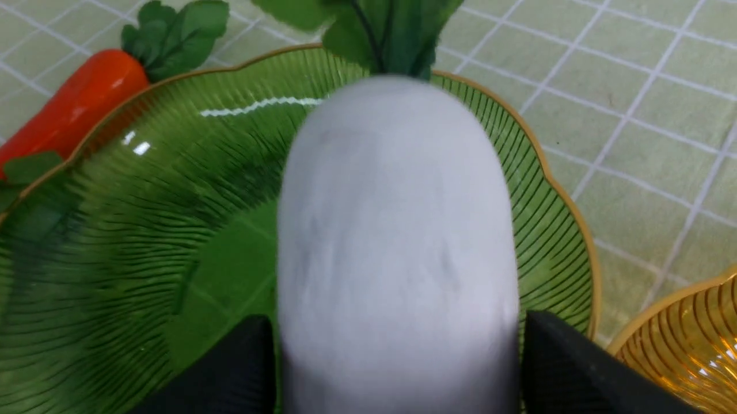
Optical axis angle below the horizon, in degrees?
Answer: 54
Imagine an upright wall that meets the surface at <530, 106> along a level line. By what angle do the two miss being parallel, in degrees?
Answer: 90
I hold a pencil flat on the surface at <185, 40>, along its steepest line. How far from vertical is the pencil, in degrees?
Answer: 75
